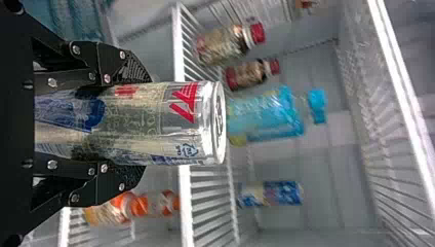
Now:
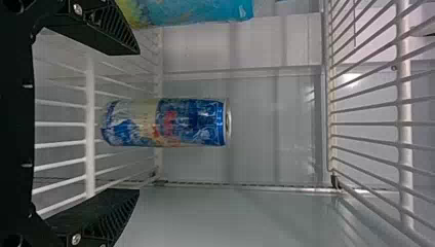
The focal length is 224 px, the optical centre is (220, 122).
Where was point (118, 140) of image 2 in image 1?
[245, 206]
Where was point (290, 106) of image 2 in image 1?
[341, 172]
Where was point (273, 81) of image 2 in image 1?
[325, 156]
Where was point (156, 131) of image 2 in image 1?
[265, 200]
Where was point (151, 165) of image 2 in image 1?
[254, 218]
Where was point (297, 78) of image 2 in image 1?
[341, 152]
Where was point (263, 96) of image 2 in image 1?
[320, 167]
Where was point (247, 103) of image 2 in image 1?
[311, 172]
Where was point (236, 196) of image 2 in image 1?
[313, 236]
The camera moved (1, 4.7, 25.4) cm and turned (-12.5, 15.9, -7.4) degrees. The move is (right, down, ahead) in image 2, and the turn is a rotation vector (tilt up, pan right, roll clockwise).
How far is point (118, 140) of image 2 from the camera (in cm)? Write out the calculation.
Same point in image 1: (245, 206)
Lens distortion: small
Without the rotation = (245, 206) rotated by (12.5, -15.9, 7.4) degrees = (175, 153)
Shift in x = 175 - 118 = 57 px
Pixels from centre = 175 - 220 = -45 px
Depth = (focal length * move right - pixels from centre * move ahead) / shift = (224 * 1 - (-45) * 25.4) / 57 = (224 - (-1143)) / 57 = 1367 / 57 = 24.0 cm
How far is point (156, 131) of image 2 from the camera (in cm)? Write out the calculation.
Same point in image 1: (265, 200)
Lens distortion: small
Without the rotation = (265, 200) rotated by (12.5, -15.9, 7.4) degrees = (195, 148)
Shift in x = 195 - 156 = 39 px
Pixels from centre = 195 - 220 = -25 px
Depth = (focal length * move right - pixels from centre * move ahead) / shift = (224 * 1 - (-25) * 25.4) / 39 = (224 - (-635)) / 39 = 859 / 39 = 22.0 cm
